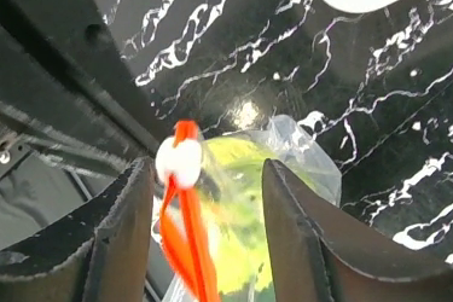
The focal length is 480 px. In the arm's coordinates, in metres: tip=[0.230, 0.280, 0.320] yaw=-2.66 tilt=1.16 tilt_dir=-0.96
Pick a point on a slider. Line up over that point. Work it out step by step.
Slider: at (179, 160)
Spot straight below the gripper: (307, 212)
Offset right in the image ≈ -0.012 m
Offset up in the image ≈ 0.004 m
Image right, in the arm's axes = (cos(yaw), sin(yaw)) = (cos(-2.66), sin(-2.66)) = (-0.886, -0.463)
Image up, in the arm's axes = (-sin(yaw), cos(yaw)) = (0.463, -0.886)
Move = offset right × image right + offset up × image up = -0.012 × (-0.886, -0.463) + 0.004 × (0.463, -0.886) = (0.012, 0.002) m
New position = tip + move = (0.230, 0.280) + (0.012, 0.002) = (0.242, 0.282) m
Distance to move = √(0.012² + 0.002²) = 0.012 m
Lined up already (within 0.02 m)? 0.012 < 0.02, so yes
